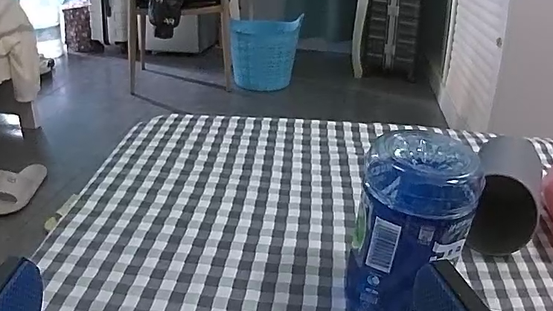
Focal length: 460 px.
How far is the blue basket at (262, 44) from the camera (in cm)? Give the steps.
Real size ≈ 30.3 cm
Edge pixels: (231, 55), (295, 52)
Size in the image = √((295 − 231)² + (55 − 52)²) = 64 px
Distance = focal length × real size ÷ size in the image = 460 × 30.3 ÷ 64 = 217.8 cm
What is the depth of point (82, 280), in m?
0.296
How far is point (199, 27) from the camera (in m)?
2.677
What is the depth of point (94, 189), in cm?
40.3
